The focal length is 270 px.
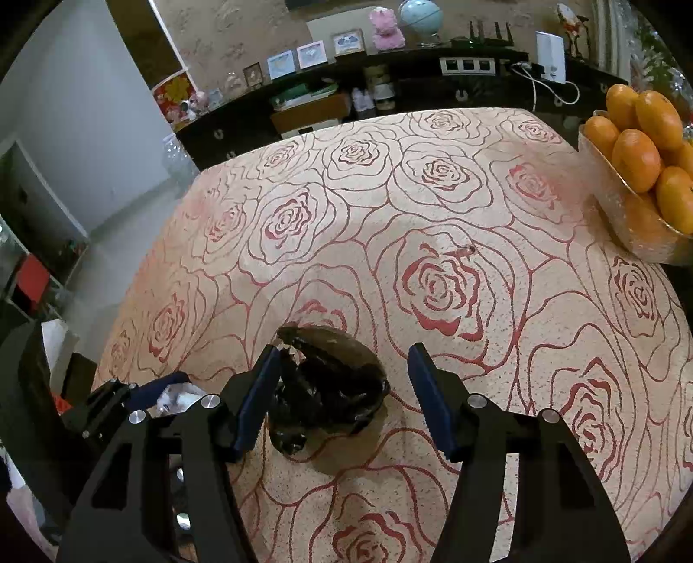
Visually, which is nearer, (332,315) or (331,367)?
(331,367)

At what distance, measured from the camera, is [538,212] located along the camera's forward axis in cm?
18.5

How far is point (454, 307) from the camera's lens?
16.3 cm

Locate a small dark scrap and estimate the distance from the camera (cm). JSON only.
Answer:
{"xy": [466, 250], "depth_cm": 18.6}

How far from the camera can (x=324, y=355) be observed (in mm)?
125

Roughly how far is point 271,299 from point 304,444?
4.56 inches

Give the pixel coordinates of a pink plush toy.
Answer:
(387, 27)

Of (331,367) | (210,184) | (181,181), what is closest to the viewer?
(331,367)

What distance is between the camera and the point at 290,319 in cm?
19.4

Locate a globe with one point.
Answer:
(421, 17)

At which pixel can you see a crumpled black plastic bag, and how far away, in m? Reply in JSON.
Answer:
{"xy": [333, 385], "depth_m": 0.120}

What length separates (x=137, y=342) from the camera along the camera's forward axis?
0.755 ft

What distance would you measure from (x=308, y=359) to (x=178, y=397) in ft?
0.36

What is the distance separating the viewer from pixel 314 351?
0.414ft

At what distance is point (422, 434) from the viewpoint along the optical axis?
4.90 inches

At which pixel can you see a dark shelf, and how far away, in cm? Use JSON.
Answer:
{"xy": [433, 65], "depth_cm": 76.6}

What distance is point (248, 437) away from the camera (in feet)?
0.23

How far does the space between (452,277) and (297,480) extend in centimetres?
16.6

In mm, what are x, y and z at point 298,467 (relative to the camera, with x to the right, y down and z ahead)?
(-27, 107, 129)

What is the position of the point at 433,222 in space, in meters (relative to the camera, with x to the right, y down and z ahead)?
(0.075, -0.052, 0.211)

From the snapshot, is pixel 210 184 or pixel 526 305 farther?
pixel 210 184

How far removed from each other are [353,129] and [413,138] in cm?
11.2
